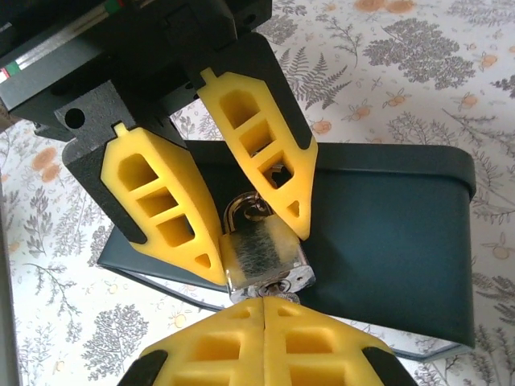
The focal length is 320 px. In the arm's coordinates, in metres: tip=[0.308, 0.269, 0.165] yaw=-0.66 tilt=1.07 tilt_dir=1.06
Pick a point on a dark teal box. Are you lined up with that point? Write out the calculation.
Dark teal box: pixel (386, 241)
Spot straight below the gripper: (321, 366)
Gap right in the image ≈ 0.043 m
Gap up in the image ≈ 0.027 m
Image right, in the arm's axes = (cos(yaw), sin(yaw)) = (cos(-0.66), sin(-0.66)) = (0.790, -0.613)
Image up, in the arm's axes = (-sin(yaw), cos(yaw)) = (0.613, 0.790)
Move = gap right × image right + gap up × image up = 0.043 × (0.790, -0.613) + 0.027 × (0.613, 0.790) = (0.051, -0.005) m
New position = tip + move = (0.308, 0.269) + (0.051, -0.005) = (0.359, 0.264) m
Length of the move = √(0.051² + (-0.005)²) = 0.051 m
Lined up (within 0.02 m)? 0.051 ≥ 0.02, so no
